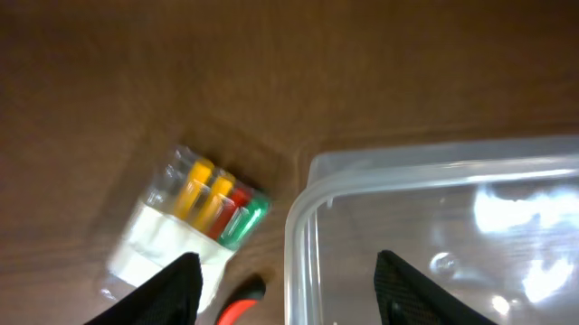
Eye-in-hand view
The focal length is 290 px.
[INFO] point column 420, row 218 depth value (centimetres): 19.1
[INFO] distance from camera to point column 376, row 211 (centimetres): 19.2
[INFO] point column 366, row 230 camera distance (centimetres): 19.5
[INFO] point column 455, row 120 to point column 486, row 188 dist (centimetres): 4.9
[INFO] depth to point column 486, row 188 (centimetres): 18.5
